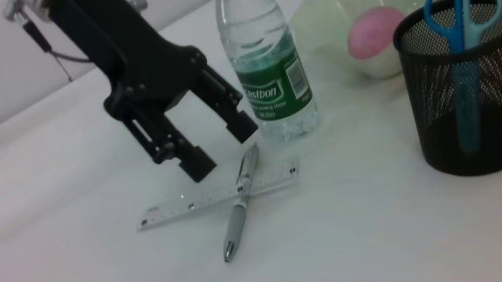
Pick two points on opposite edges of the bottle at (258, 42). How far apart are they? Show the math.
Physical size ≈ 5.9 cm
Edge pixels: (227, 56), (289, 29)
Apparent size = √((289 − 227)² + (56 − 29)²) = 68 px
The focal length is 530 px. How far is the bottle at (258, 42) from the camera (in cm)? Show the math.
Distance from the camera = focal length × physical size ÷ apparent size = 530 × 5.9 ÷ 68 = 46.0 cm
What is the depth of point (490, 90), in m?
0.338
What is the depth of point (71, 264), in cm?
46.8
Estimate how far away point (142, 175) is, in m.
0.546
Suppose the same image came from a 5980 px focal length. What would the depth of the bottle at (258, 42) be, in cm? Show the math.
Distance from the camera = focal length × physical size ÷ apparent size = 5980 × 5.9 ÷ 68 = 518.9 cm
